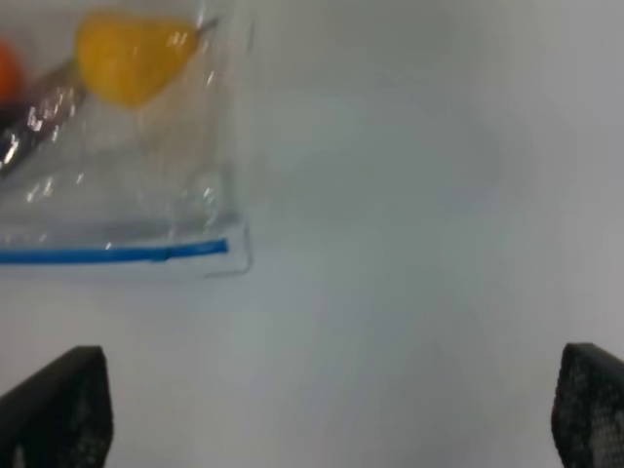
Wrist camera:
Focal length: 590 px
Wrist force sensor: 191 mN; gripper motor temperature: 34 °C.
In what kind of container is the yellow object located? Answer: Bag
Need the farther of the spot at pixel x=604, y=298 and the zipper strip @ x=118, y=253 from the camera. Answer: The zipper strip @ x=118, y=253
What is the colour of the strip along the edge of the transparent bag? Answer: The strip is blue.
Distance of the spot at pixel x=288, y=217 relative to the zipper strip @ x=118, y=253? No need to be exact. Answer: About 12 cm
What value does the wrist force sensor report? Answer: The wrist force sensor reports 191 mN.
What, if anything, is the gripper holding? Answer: Nothing.
